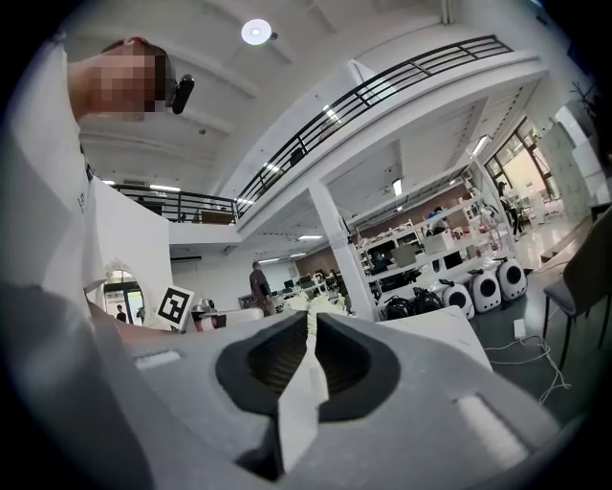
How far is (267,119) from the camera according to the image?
301.0cm

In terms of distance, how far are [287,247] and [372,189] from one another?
3482mm

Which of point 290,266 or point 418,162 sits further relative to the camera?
point 290,266

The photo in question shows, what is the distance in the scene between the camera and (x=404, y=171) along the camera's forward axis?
2666 mm

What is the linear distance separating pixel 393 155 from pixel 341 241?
2.071m

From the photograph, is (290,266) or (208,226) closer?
(208,226)

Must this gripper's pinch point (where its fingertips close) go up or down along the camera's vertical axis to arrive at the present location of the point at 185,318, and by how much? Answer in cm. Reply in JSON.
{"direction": "down", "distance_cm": 6.5}

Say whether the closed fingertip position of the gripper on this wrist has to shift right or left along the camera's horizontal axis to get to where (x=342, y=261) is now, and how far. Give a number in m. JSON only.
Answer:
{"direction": "right", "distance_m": 0.455}

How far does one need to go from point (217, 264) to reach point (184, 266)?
37.82 inches

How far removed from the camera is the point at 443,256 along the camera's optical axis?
51.02 inches

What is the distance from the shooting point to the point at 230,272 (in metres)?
4.104

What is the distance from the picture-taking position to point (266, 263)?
5191 mm

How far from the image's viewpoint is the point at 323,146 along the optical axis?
192.7cm

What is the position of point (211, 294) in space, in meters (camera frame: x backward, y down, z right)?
(-3.459, 1.462, -2.729)

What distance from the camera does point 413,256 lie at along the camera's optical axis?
1.533m

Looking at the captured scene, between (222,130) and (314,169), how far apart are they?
377.4 cm

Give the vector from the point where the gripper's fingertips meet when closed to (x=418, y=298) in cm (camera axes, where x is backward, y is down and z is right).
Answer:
(-120.6, 56.4, 119.4)

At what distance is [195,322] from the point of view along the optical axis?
0.183 meters

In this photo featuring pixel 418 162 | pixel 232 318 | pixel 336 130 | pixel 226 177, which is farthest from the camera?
pixel 226 177

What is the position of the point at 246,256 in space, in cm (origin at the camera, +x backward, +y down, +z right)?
(-466.6, 48.2, -215.7)

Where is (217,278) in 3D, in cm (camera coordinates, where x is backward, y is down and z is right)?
(-375.5, 105.9, -269.7)

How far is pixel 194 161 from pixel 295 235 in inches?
178.26

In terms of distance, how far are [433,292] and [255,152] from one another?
621.4 cm

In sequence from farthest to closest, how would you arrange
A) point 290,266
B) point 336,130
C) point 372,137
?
point 290,266 > point 336,130 > point 372,137

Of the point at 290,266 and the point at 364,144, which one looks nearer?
the point at 364,144

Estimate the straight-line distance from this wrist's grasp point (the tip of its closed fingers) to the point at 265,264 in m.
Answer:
5.344

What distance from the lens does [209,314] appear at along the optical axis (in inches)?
7.87
